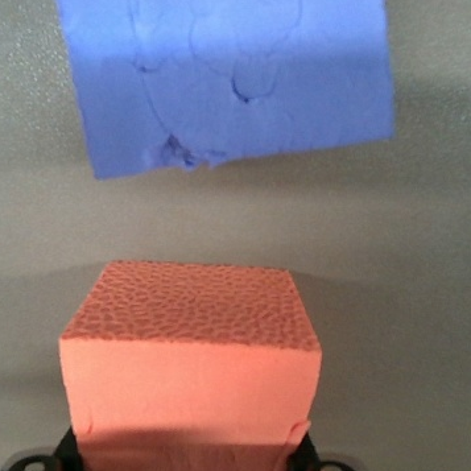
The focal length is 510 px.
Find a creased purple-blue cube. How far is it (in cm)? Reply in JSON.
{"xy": [222, 42], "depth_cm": 9.6}
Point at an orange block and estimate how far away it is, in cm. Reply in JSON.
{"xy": [188, 391], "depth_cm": 11.3}
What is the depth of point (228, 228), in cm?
16.7
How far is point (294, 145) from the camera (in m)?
0.102
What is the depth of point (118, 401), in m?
0.114
